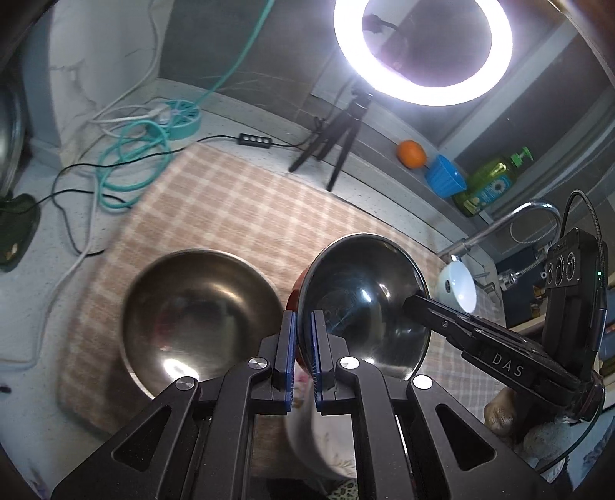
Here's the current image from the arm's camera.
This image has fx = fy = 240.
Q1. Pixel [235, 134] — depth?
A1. 42.3 cm

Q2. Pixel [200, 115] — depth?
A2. 36.9 cm

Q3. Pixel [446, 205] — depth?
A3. 53.3 cm

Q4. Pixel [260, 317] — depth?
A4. 21.0 cm

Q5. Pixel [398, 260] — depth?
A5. 16.9 cm

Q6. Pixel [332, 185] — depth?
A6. 44.5 cm

